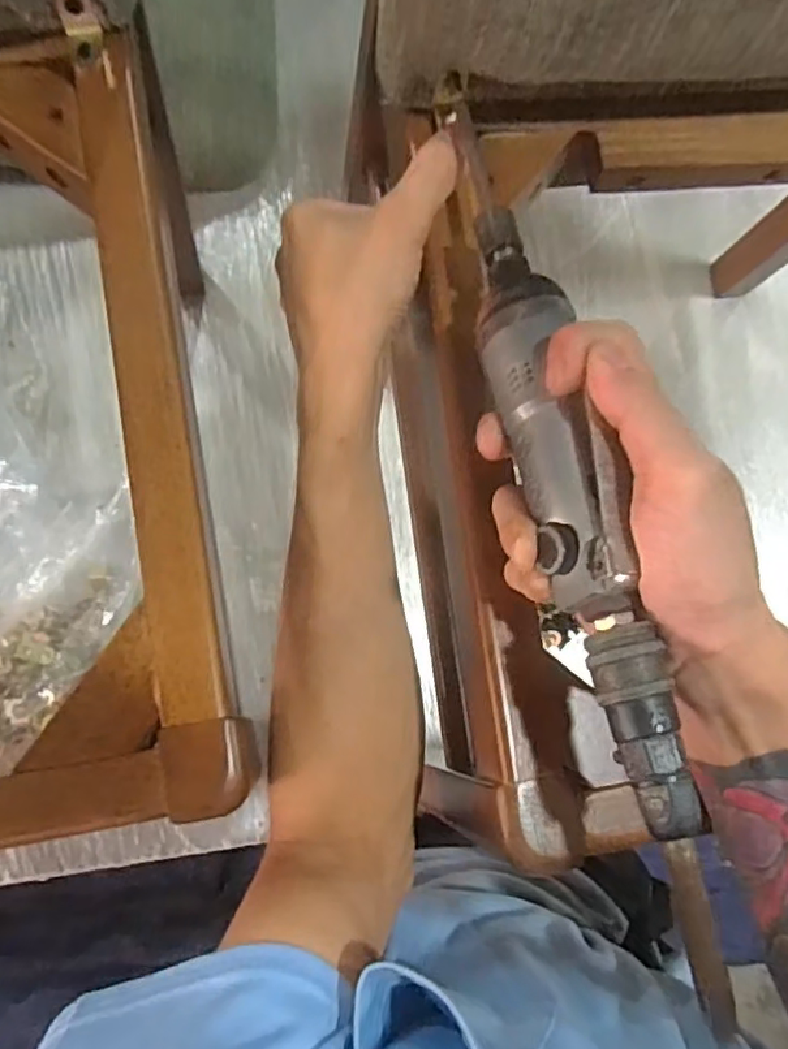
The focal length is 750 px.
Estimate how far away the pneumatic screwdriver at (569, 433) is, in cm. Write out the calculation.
Opposite edges: (462, 105), (675, 841)
Real span across the line of sight ≈ 29.8 cm
Span in pixels = √((675 − 462)² + (841 − 105)²) = 766 px
Distance from the camera = focal length × real span / span in pixels = 750 × 29.8 / 766 = 29.2 cm
